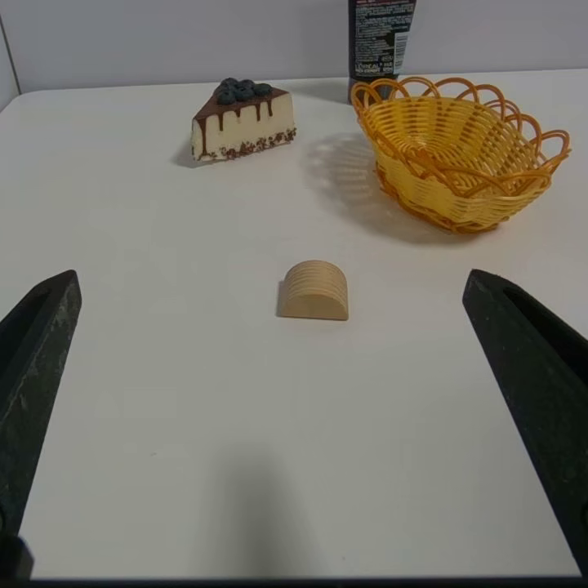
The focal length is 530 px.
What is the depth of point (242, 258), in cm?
33.4
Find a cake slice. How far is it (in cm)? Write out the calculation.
Pixel: (245, 119)
Opposite edges: (239, 81), (245, 154)
Span in pixels = sqrt((245 - 239)**2 + (154 - 81)**2) = 73 px
Actual span ~ 6.1 cm
Depth = focal length * actual span / span in pixels = 530 * 6.1 / 73 = 44.3 cm
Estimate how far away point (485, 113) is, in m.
0.391
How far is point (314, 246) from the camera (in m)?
0.341
